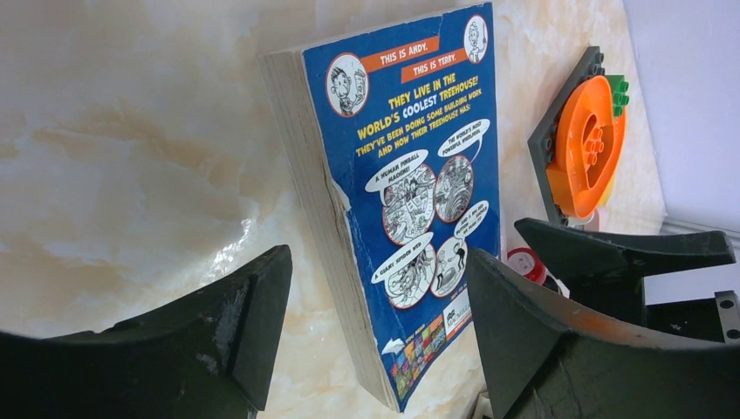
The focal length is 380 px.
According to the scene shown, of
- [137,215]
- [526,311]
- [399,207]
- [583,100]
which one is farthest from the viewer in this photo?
[583,100]

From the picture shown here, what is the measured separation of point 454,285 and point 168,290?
0.521ft

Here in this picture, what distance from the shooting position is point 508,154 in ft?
0.971

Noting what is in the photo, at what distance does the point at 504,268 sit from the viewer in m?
0.117

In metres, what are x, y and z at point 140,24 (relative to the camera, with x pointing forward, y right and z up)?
(0.119, -0.075, 0.059)

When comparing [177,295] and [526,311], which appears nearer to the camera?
[526,311]

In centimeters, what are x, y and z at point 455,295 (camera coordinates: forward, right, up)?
(24.0, 5.1, -5.5)

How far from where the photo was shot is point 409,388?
221 mm

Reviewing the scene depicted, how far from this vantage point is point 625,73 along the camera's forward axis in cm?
43.4

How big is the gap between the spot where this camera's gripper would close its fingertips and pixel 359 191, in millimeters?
30

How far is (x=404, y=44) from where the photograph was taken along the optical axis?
0.161 meters

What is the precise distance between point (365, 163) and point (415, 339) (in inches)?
4.57

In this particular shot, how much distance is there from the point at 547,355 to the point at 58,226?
143 mm

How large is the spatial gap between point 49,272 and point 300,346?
0.375ft

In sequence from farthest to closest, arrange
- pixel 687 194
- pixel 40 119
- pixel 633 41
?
pixel 687 194, pixel 633 41, pixel 40 119

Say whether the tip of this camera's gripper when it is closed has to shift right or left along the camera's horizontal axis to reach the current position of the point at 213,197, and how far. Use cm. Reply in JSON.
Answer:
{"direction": "left", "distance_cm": 6.4}

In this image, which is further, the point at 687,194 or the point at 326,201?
the point at 687,194

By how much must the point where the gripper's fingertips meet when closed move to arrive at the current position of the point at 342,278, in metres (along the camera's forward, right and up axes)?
(0.034, -0.016, -0.014)

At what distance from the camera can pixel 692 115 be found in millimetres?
502

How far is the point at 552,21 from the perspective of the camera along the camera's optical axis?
0.966ft

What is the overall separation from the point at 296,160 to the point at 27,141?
86mm

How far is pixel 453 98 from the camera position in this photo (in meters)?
0.193

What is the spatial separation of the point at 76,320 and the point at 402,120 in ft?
0.475

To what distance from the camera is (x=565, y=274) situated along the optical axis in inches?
10.85

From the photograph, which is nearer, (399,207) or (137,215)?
(137,215)

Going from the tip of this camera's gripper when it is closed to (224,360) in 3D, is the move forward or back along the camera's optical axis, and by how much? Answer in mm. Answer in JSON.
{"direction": "back", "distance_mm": 62}

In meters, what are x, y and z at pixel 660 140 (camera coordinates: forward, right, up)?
(0.591, 0.450, 0.110)
